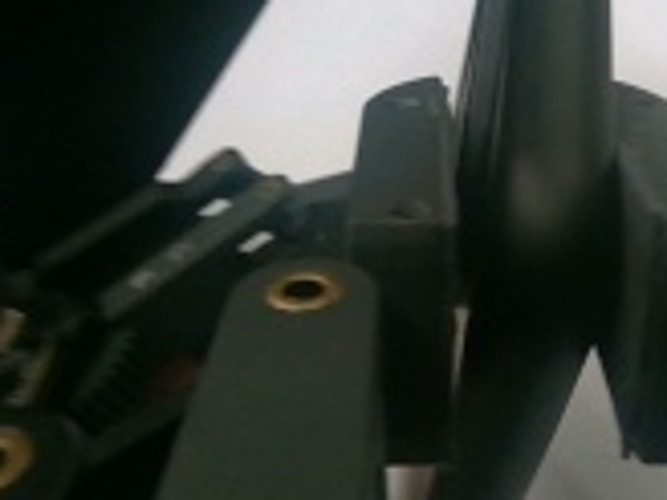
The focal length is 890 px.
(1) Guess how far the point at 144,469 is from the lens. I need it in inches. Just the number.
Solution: 2.8
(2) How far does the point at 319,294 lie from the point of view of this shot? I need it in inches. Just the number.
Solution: 3.1
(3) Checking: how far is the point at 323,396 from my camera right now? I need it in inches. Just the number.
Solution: 2.5
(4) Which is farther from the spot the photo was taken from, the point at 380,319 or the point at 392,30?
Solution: point at 392,30
